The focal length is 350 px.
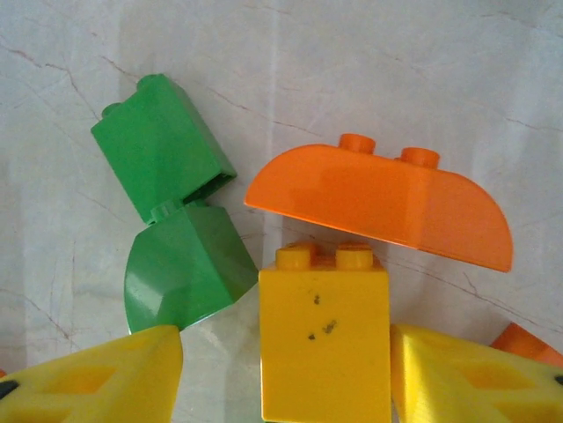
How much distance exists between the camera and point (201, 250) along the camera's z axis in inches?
3.55

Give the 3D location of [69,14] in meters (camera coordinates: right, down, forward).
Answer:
(-0.080, -0.076, 0.132)

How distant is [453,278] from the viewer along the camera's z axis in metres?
0.11

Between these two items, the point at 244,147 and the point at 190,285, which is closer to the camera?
the point at 190,285

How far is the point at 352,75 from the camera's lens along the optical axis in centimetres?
11.2

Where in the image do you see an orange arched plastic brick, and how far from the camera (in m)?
(378, 207), 0.081 m

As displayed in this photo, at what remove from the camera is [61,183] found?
0.438 feet

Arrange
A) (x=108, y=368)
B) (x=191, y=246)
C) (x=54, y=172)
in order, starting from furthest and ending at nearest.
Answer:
(x=54, y=172) → (x=191, y=246) → (x=108, y=368)

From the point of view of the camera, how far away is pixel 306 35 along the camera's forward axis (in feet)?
0.38

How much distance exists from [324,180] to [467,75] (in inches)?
2.48

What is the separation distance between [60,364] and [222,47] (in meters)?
0.10

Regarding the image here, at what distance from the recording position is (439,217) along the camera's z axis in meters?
0.08

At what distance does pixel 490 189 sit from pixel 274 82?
0.252ft

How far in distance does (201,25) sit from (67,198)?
83 mm

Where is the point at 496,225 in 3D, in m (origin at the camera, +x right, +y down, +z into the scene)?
(0.049, 0.003, 0.076)

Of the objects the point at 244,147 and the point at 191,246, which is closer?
the point at 191,246

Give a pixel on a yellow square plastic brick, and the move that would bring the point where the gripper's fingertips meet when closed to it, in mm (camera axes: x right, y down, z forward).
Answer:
(324,339), offset (10, -4, -9)

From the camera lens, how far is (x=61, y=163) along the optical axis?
13.4cm

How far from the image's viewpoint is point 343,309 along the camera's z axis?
83 mm
